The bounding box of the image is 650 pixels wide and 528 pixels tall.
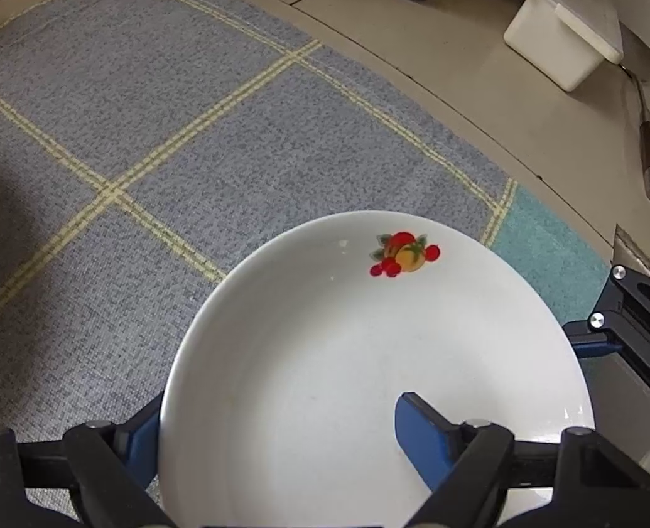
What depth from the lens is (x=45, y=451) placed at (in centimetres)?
8.3

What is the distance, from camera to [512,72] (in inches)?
14.35

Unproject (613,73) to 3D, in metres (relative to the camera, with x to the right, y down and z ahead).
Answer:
(0.383, -0.254, 0.494)

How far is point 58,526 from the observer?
0.05 metres

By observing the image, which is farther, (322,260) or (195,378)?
(322,260)

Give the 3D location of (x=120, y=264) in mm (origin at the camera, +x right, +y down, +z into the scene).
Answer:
(-82, 0, 176)

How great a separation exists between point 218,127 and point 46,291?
11.6 cm

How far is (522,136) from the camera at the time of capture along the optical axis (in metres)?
0.32

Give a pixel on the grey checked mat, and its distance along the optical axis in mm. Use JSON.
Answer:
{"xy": [146, 119], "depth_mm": 213}

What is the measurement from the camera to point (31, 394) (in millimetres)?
140

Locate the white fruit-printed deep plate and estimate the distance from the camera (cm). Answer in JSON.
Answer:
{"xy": [360, 358], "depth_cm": 17.1}

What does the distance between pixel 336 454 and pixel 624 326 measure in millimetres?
140

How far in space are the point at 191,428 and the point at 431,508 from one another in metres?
0.08

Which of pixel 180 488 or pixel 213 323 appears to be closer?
pixel 180 488

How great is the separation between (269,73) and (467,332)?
0.18 m

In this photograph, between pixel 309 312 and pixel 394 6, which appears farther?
pixel 394 6

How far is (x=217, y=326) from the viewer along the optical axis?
0.14 meters

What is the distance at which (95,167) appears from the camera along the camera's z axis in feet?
0.63

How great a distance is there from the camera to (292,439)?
0.15 m
